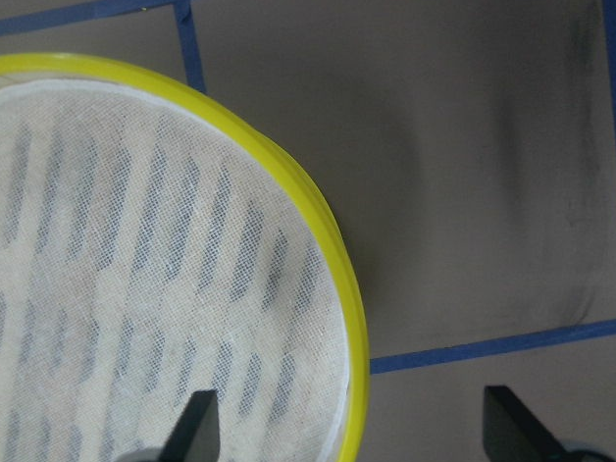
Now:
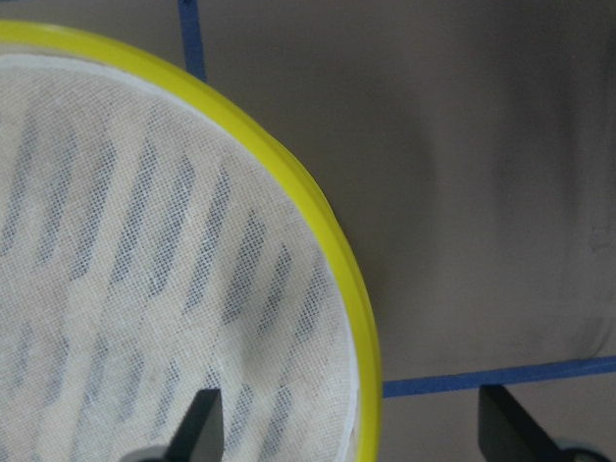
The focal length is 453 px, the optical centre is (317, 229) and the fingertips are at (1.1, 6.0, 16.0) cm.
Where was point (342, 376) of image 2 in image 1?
[338, 341]
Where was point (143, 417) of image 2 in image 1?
[166, 387]
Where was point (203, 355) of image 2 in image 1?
[216, 329]
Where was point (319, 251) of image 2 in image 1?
[310, 234]
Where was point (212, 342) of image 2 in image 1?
[223, 318]
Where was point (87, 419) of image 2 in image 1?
[118, 391]
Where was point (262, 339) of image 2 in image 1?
[266, 313]
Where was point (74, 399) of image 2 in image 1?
[105, 374]
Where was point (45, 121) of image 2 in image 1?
[69, 134]
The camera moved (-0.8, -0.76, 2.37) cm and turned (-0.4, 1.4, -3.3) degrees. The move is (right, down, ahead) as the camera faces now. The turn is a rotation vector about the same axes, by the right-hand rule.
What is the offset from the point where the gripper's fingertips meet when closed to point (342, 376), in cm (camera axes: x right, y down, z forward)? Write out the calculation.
Same point in image 1: (338, 341)
Lens distortion: small
With the camera's turn undone = (338, 341) rotated by (0.4, -1.4, 3.3) degrees = (321, 338)
Disparity in y = 338 - 376 = -38 px
Pixels from centre = 338 - 229 = 109 px
Depth = (focal length * move down - pixels from centre * move ahead) / disparity = (453 * (-0.76) - 109 * 2.37) / (-38) = (-344.28 - 258.33) / (-38) = -602.61 / (-38) = 15.9 cm
Right of the camera = (x - centre x) * depth / focal length = (342 - 317) * 15.9 / 453 = 0.9 cm
Down from the camera = (y - centre y) * depth / focal length = (376 - 229) * 15.9 / 453 = 5.2 cm
From the fingertips = (right, down, depth) - fingertips = (0.9, 5.2, 15.9) - (1.1, 6.0, 16.0) = (-0.2, -0.8, -0.1) cm
Would closing now pinch that exact spot? yes
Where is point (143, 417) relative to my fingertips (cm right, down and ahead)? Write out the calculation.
Same point in image 1: (166, 387)
Lens distortion: small
With the camera's turn undone = (166, 387) rotated by (0.4, -1.4, 3.3) degrees = (145, 376)
Disparity in y = 376 - 417 = -41 px
Pixels from centre = 376 - 229 = 147 px
Depth = (focal length * move down - pixels from centre * move ahead) / disparity = (453 * (-0.76) - 147 * 2.37) / (-41) = (-344.28 - 348.39) / (-41) = -692.67 / (-41) = 16.9 cm
Right of the camera = (x - centre x) * depth / focal length = (143 - 317) * 16.9 / 453 = -6.5 cm
Down from the camera = (y - centre y) * depth / focal length = (417 - 229) * 16.9 / 453 = 7.0 cm
From the fingertips = (right, down, depth) - fingertips = (-6.5, 7.0, 16.9) - (1.1, 6.0, 16.0) = (-7.6, 1.0, 0.9) cm
Would closing now pinch that exact spot? no
